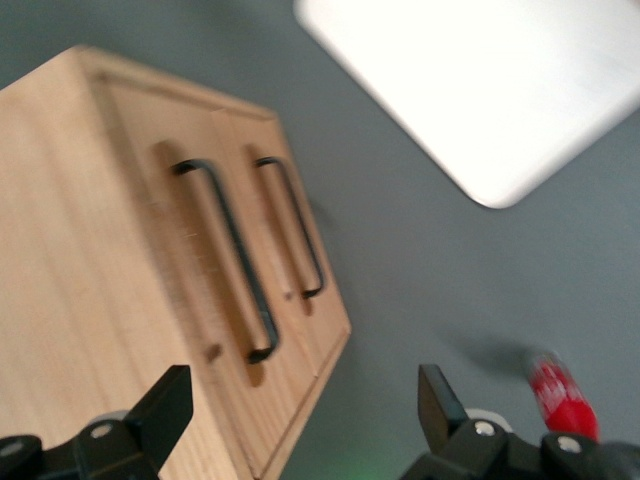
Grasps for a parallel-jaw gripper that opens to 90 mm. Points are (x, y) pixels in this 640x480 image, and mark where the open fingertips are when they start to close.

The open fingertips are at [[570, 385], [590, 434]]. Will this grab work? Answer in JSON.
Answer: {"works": true}

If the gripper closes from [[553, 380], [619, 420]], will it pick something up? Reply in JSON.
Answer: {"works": false, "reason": "slips"}

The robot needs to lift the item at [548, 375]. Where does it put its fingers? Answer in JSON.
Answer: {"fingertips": [[533, 397], [606, 431]]}

